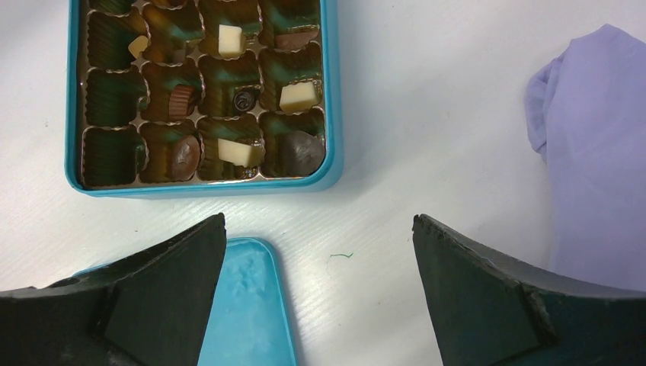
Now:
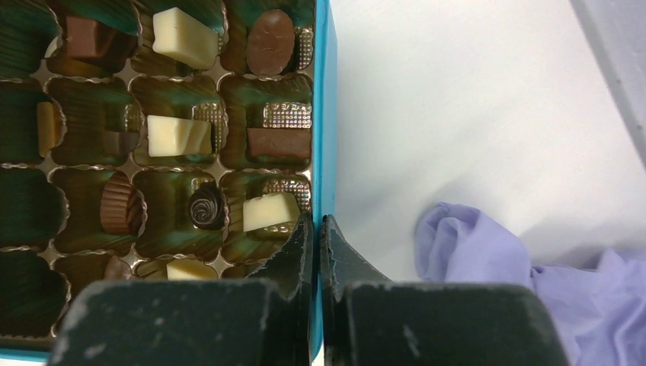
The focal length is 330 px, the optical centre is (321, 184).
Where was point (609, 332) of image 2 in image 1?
out of view
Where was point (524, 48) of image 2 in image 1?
out of view
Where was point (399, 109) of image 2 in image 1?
out of view
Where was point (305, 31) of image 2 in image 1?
out of view
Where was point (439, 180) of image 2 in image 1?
[552, 39]
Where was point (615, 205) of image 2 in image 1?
out of view
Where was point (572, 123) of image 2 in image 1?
out of view
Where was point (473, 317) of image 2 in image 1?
on the gripper
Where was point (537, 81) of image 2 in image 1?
out of view
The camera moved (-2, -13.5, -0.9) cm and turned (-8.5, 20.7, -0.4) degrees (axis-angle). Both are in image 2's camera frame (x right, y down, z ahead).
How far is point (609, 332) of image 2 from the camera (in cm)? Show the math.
Match in image 1: out of view, so can't triangulate
Depth by eye: about 24.8 cm
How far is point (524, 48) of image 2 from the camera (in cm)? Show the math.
Match in image 1: out of view, so can't triangulate
Depth by eye: about 27.3 cm
